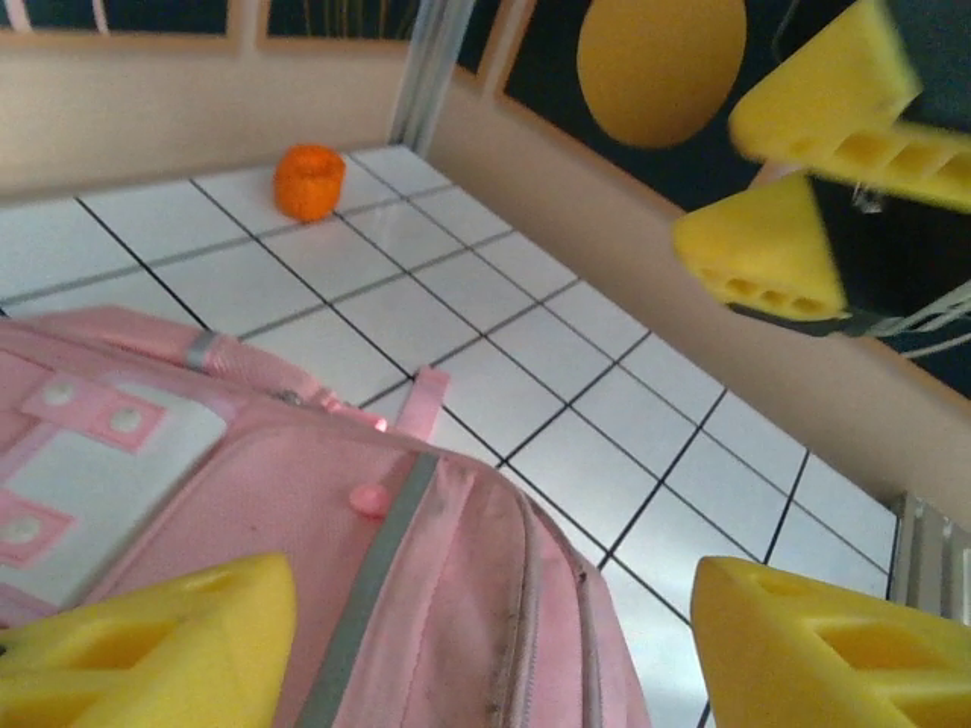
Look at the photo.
**Question:** To push the bag seen at (170, 451) off the farther of the photo's left and right edges, which side of it do I poke, left or right?
[A] right [B] left
**Answer:** B

**Question:** If the robot was trying to centre the bag seen at (170, 451), did its aim overshoot to the right?
[A] no [B] yes
**Answer:** B

